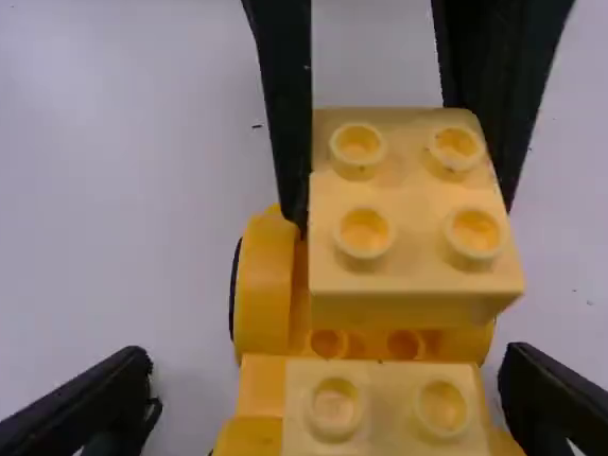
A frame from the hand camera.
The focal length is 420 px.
[request] Which way to the yellow block at (409,185) from the tool tip, left or right? Answer in a sentence.
[reply] The yellow block at (409,185) is positioned to the gripper's right.
[request] In image space from the wrist cam, does the gripper go up or down toward the yellow block at (409,185)? Answer in a sentence.
[reply] From the wrist cam's viewpoint, getting the tool on the yellow block at (409,185) means going up.
